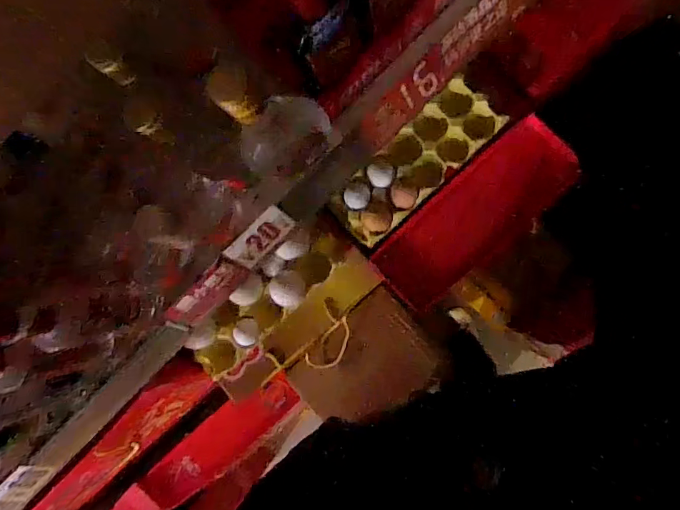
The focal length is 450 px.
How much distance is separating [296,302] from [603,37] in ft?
1.779

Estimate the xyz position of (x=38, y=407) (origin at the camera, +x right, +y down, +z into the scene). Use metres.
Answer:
(-0.316, 0.160, 0.470)

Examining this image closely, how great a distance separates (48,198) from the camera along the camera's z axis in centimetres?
37.1

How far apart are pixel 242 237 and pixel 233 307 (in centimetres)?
24.2

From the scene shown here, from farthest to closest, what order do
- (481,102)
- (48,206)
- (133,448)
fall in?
(133,448), (481,102), (48,206)

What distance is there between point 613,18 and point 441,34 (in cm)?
27.0

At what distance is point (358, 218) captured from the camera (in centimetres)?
66.5

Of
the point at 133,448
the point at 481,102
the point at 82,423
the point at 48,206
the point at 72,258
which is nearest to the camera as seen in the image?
the point at 48,206

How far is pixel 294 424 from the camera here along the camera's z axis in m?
0.973

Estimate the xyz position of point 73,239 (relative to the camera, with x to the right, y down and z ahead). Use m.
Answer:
(-0.240, -0.014, 0.402)

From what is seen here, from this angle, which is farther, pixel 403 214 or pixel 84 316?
pixel 403 214

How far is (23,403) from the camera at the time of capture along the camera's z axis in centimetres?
44.4

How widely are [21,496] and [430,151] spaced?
2.314ft

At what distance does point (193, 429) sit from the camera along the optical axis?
1045 mm

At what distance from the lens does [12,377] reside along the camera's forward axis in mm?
385

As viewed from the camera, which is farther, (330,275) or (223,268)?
(330,275)

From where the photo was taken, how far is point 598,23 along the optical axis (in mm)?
566

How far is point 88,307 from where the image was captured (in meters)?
0.441

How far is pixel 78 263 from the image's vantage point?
0.415 metres

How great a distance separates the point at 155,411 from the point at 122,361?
243 mm

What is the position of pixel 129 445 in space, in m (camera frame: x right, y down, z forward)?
(-0.341, 0.309, 0.726)

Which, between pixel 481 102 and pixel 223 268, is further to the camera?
pixel 481 102

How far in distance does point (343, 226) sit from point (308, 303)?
12.8 cm
